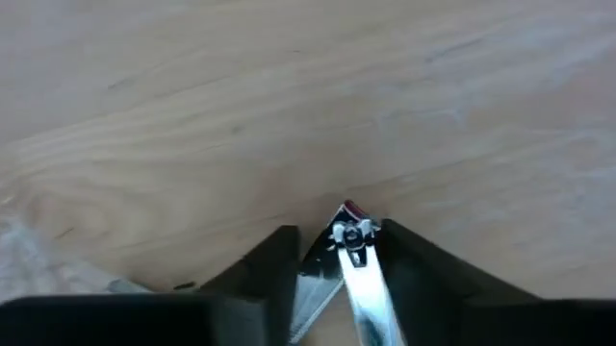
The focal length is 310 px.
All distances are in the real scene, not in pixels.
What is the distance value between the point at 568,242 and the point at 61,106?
0.162 metres

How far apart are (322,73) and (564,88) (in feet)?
0.221

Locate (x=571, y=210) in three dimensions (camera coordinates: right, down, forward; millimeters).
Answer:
(78, 10, 92)

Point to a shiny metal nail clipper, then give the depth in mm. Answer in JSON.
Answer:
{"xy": [355, 269], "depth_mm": 90}

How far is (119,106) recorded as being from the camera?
0.095 meters

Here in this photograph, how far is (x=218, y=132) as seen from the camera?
3.71 inches

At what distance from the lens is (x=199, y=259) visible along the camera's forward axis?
10.3 cm

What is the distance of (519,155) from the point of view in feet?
0.295

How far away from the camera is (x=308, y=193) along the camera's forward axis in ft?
0.316

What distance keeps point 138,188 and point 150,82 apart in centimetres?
3.4

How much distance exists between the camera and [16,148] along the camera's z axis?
3.92 inches

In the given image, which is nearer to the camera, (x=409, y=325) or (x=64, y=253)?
(x=409, y=325)

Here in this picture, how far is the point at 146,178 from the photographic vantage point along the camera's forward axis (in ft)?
0.324

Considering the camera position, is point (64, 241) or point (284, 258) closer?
point (284, 258)

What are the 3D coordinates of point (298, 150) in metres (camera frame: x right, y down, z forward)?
(-0.004, -0.008, 0.094)

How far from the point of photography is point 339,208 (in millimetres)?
96

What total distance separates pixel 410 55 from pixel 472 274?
5.9 cm
